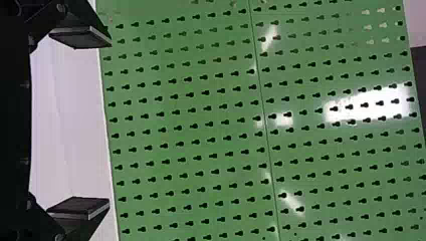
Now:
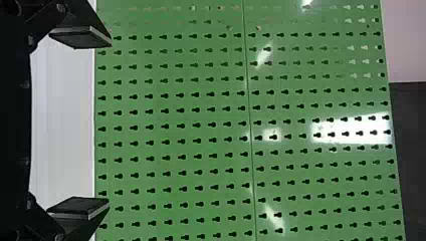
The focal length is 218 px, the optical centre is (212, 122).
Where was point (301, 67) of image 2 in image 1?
[313, 39]
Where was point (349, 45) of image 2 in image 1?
[363, 10]
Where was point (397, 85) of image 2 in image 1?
[420, 49]
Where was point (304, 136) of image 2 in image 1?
[321, 110]
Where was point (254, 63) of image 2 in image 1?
[262, 39]
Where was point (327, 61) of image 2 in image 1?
[339, 30]
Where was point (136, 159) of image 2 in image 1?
[149, 147]
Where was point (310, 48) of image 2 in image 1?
[321, 17]
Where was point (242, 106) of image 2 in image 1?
[253, 85]
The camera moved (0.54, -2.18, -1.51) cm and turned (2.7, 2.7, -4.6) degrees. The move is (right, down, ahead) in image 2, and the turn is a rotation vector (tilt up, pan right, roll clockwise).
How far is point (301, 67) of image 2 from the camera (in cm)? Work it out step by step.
Same point in image 1: (313, 39)
Lens distortion: small
Without the rotation = (313, 39) rotated by (-2.7, -2.7, 4.6) degrees = (305, 60)
Shift in y = 60 - 67 = -7 px, too small to triangulate
Depth ≈ 68.1 cm
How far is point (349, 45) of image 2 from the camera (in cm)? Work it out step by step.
Same point in image 1: (363, 10)
Lens distortion: small
Without the rotation = (363, 10) rotated by (-2.7, -2.7, 4.6) degrees = (353, 37)
Shift in y = 37 - 45 = -8 px, too small to triangulate
Depth ≈ 69.6 cm
